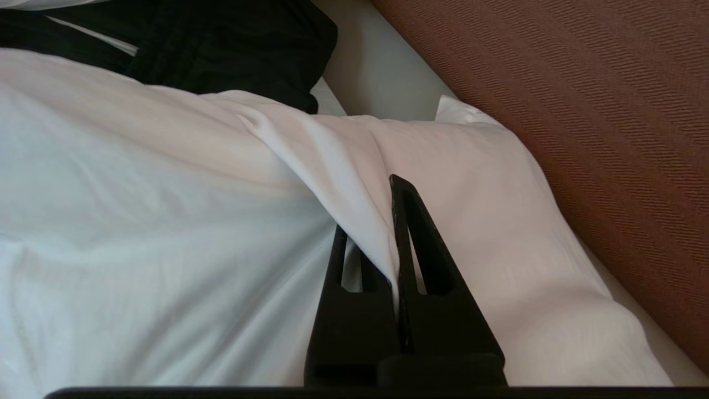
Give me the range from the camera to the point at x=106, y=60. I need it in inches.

13.4 inches.

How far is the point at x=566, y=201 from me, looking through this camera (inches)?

14.0 inches.

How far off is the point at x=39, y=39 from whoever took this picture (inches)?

12.5 inches.

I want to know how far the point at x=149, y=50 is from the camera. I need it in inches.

13.8 inches.

